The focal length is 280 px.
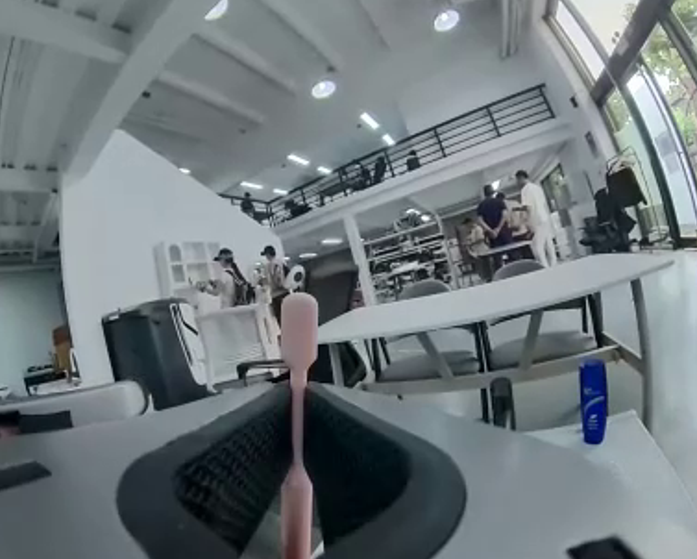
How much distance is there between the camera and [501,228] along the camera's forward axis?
12.519 ft

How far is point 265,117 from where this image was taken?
614.1cm

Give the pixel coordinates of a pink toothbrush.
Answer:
(298, 469)

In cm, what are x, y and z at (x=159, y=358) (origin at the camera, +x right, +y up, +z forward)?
(-142.3, -64.5, 181.8)

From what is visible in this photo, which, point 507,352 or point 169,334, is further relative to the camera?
point 169,334

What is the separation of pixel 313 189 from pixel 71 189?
563.7 centimetres

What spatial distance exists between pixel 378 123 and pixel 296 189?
8.753 ft

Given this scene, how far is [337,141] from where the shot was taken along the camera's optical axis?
20.041 ft

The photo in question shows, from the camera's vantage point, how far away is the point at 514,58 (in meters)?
4.281

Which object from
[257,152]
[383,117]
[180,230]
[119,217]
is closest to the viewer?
[119,217]

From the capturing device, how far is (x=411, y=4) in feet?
12.057

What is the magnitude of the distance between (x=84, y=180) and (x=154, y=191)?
1.260m

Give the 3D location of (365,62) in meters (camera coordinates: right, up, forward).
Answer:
(0.518, 4.732, 5.068)

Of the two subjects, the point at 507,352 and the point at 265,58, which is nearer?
the point at 507,352

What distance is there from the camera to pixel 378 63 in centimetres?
501.9

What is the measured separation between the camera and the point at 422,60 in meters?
4.817

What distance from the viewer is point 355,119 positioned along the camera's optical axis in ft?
18.380

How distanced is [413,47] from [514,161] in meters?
3.210
